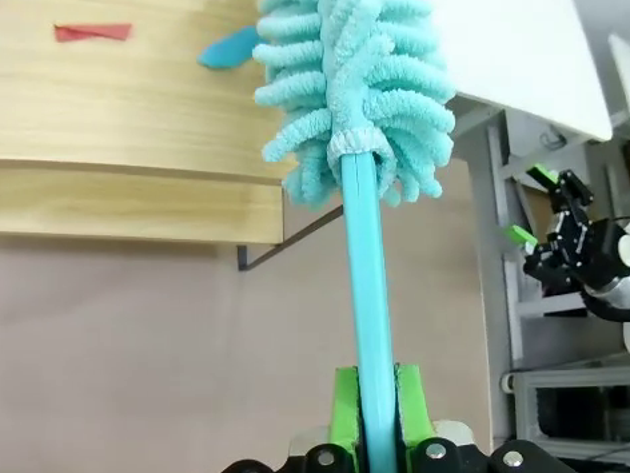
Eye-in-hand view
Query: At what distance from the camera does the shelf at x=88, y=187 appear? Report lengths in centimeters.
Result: 41.4 cm.
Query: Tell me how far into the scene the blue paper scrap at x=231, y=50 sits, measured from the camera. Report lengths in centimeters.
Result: 29.6 cm.
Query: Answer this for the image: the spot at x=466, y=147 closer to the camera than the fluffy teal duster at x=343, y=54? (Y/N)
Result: N.
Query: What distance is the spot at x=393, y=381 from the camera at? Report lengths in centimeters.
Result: 12.5 cm.
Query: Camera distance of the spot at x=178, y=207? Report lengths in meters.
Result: 0.445 m.
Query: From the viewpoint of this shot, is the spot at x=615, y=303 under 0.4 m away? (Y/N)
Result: N.
